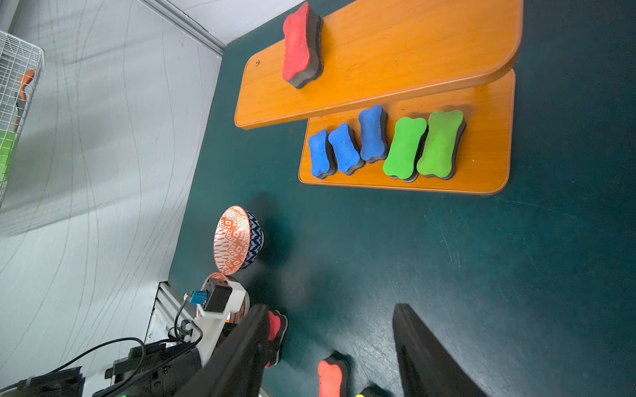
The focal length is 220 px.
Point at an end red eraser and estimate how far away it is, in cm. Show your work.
Location: (303, 23)
Endpoints: (285, 45), (321, 45)
Size in the image = 321 − 285 = 36 px
Real size ≈ 3.6 cm
Depth = focal length × real size / size in the image = 220 × 3.6 / 36 = 22.0 cm
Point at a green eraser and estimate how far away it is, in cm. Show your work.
Location: (447, 123)
Endpoints: (434, 176), (449, 111)
Size in the image = √((449 − 434)² + (176 − 111)²) = 67 px
Real size ≈ 7.1 cm
Depth = focal length × real size / size in the image = 220 × 7.1 / 67 = 23.3 cm
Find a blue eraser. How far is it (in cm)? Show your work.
Location: (374, 152)
Endpoints: (360, 134), (385, 133)
Size in the image = √((385 − 360)² + (134 − 133)²) = 25 px
Real size ≈ 3.3 cm
Depth = focal length × real size / size in the image = 220 × 3.3 / 25 = 29.0 cm
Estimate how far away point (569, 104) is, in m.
0.214
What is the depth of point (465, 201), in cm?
24.9
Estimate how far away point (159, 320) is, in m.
0.631
